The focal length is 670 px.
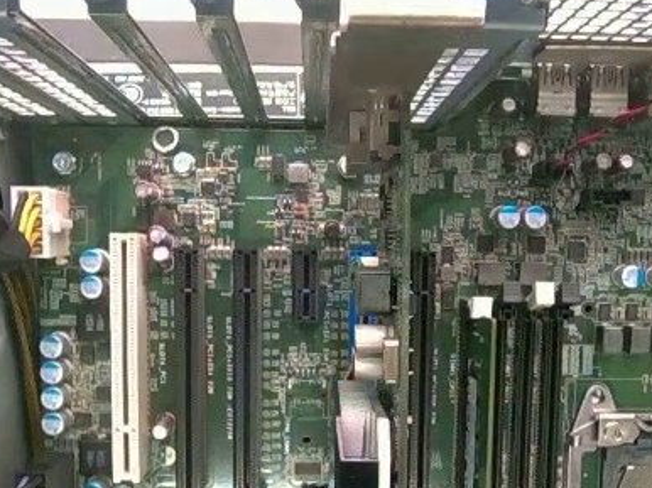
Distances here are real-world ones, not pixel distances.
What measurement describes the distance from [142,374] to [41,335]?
0.133 ft

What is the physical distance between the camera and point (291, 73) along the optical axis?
0.575 ft

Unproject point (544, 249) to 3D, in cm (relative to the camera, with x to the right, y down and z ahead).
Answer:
(7.9, 0.2, 24.0)

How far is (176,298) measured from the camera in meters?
0.236

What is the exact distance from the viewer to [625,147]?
24.1cm

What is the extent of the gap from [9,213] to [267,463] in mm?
125

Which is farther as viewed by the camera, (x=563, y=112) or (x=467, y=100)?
(x=563, y=112)

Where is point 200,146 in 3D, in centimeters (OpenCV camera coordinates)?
(-4.4, -3.4, 24.0)

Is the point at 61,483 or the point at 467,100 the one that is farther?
the point at 61,483

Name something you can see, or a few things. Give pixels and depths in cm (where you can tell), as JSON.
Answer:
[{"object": "green motherboard", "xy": [220, 198], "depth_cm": 23.9}, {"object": "gpu", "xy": [362, 453]}]

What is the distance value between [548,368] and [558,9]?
0.123 metres

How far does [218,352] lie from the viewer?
23.8 centimetres

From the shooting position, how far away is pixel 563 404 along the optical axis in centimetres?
23.9

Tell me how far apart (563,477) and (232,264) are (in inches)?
5.70

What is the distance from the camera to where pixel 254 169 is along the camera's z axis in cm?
24.0

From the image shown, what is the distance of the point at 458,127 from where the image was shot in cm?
24.1

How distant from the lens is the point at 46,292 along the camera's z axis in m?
0.236

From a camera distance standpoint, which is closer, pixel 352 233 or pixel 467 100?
pixel 467 100
